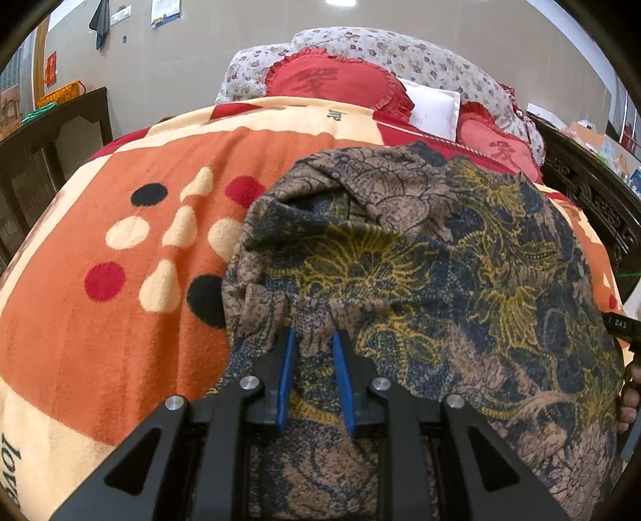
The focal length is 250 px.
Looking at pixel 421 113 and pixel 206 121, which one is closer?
pixel 206 121

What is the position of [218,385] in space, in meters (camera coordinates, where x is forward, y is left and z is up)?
(0.091, 0.039, -0.047)

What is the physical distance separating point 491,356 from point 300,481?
121 mm

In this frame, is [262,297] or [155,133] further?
[155,133]

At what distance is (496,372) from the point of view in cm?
10.1

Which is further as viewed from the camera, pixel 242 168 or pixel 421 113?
pixel 421 113

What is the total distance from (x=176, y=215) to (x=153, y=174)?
0.249 ft

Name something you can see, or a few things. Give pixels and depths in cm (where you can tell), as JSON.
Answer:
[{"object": "floral quilt", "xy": [400, 50]}, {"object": "garment", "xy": [421, 256], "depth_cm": 14.3}, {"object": "blanket", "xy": [119, 280], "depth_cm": 11.4}, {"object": "white pillow", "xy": [434, 108], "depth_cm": 53.9}]

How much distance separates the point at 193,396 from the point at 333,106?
0.424 metres

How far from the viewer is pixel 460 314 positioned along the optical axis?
0.127 metres

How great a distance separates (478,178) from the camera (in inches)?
6.58

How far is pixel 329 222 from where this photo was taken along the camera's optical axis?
0.440ft

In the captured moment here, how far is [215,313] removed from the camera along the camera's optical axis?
0.383ft

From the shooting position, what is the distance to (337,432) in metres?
0.084

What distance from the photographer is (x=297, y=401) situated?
9.2 centimetres

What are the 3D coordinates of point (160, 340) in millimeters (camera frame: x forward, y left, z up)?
(100, 72, -32)

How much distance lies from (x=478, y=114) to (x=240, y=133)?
0.901 metres

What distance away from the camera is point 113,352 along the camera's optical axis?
0.090 metres
